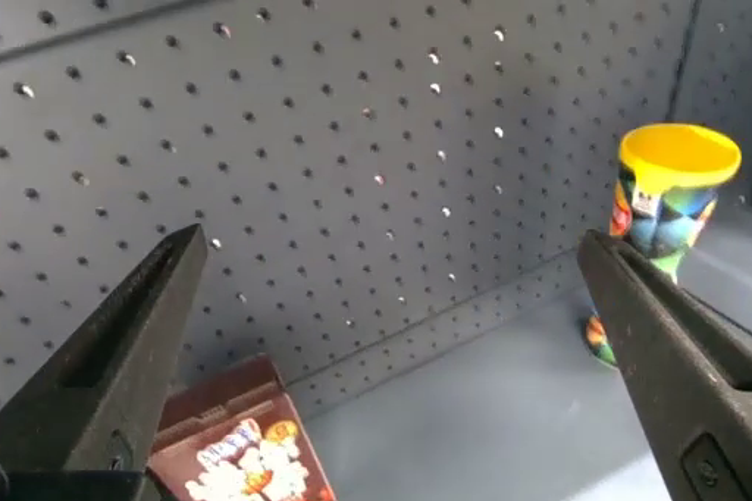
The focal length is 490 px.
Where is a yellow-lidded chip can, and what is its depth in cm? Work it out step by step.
Location: (661, 206)
Edges: (621, 164), (710, 214)
Apparent span = √((710 - 621)² + (214 - 164)²) = 102 px
Real span ≈ 6.7 cm
Depth = focal length × real span / apparent span = 490 × 6.7 / 102 = 32.2 cm
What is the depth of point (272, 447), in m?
0.310
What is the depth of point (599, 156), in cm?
42.4
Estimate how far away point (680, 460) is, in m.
0.085
